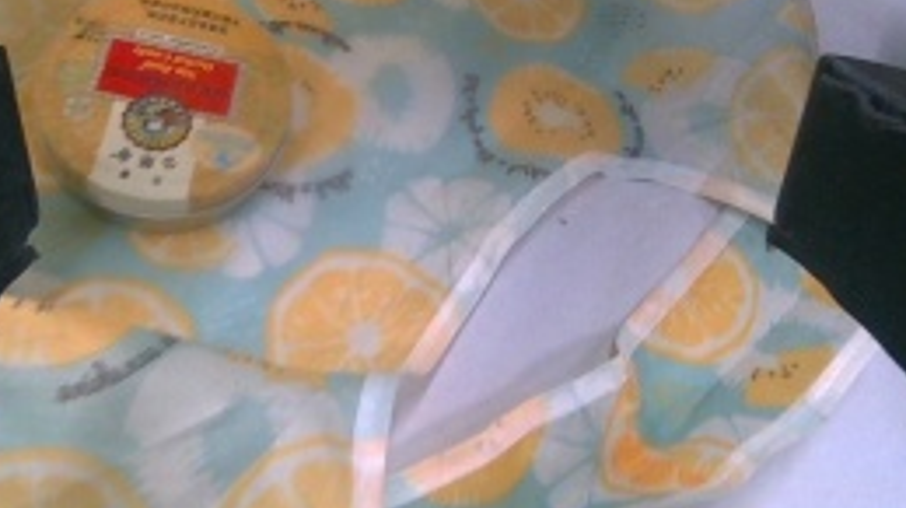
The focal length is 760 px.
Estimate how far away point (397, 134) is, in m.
0.24
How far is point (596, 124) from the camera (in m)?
0.26
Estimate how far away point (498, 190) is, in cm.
24.1
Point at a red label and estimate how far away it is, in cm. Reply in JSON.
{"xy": [148, 68], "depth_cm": 21.0}
